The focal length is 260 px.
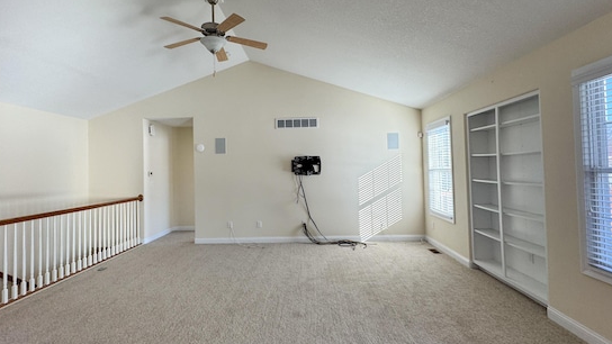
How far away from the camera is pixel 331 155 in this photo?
491 cm

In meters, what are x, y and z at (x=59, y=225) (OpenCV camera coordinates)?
(-4.12, 0.88, 4.31)

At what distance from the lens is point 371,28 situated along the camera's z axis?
8.98 ft

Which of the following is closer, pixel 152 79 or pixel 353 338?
pixel 353 338

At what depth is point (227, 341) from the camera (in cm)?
214

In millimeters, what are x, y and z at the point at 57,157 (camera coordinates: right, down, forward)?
(-4162, -245, 4290)

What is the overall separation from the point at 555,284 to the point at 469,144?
1811 mm

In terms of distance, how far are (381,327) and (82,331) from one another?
2.55 metres

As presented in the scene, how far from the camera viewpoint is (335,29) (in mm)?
2938

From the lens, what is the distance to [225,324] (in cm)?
236

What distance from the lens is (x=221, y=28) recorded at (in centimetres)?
253

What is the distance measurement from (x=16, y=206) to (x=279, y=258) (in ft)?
12.6

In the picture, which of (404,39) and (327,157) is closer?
(404,39)

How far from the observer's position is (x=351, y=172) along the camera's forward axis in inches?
194

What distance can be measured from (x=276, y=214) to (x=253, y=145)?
1.34 metres

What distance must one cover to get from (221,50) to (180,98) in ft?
8.08

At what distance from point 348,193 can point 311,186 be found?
700 mm

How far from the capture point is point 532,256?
9.98ft

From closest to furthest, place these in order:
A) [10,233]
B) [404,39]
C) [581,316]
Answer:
[581,316], [404,39], [10,233]

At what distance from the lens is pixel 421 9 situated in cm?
226

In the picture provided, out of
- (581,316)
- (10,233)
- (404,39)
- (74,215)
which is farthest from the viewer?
(74,215)

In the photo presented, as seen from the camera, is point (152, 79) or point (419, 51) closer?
point (419, 51)

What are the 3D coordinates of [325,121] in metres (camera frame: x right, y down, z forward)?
(0.35, -0.95, 4.90)
